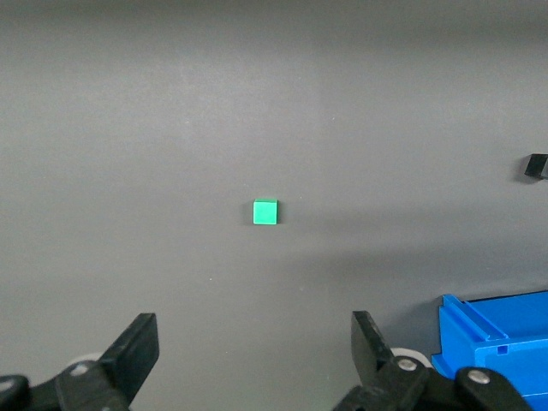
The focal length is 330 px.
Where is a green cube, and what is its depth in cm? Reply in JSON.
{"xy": [266, 212], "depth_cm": 54.3}
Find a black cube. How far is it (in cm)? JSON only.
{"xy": [535, 166], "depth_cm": 52.8}
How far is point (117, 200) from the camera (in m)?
0.559
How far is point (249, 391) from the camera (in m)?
0.621
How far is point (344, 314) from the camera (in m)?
0.590
